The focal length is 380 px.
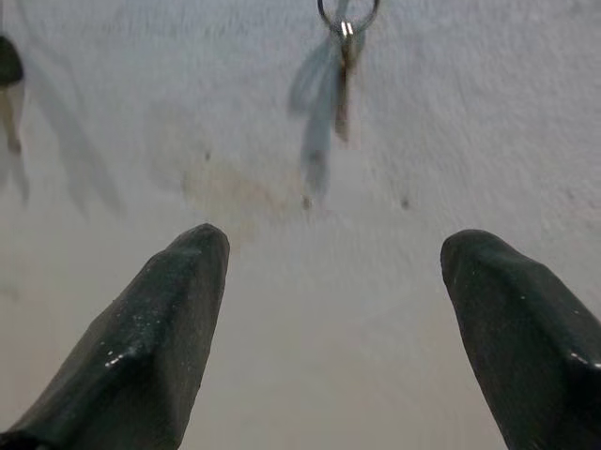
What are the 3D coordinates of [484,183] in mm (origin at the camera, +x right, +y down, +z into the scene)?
(84, -17, 173)

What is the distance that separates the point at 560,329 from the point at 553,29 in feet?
0.45

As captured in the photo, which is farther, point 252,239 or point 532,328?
point 252,239

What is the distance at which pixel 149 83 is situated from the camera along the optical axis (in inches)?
9.01

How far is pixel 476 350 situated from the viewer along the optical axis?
8.3cm

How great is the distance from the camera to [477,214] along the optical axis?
0.585 ft

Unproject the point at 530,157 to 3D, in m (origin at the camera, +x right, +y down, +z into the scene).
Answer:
(0.099, -0.027, 0.163)

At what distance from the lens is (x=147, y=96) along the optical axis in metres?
0.23

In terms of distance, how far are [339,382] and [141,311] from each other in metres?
0.21

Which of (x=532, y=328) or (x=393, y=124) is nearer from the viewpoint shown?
(x=532, y=328)

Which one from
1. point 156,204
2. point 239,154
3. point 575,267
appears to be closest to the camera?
point 575,267

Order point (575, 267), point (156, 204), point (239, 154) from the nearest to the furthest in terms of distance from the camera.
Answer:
point (575, 267), point (239, 154), point (156, 204)

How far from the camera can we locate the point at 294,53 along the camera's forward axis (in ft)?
0.62

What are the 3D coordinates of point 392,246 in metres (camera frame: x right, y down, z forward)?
(0.049, 0.014, 0.201)

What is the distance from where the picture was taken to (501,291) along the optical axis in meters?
0.07

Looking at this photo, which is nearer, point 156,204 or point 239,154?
point 239,154

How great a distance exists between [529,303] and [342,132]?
0.458 ft

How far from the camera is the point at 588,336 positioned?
0.195 ft

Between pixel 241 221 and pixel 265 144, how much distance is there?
5.2 centimetres

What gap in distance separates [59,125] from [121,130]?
0.06 m

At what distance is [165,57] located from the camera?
0.717ft

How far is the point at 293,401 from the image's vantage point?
0.27 m
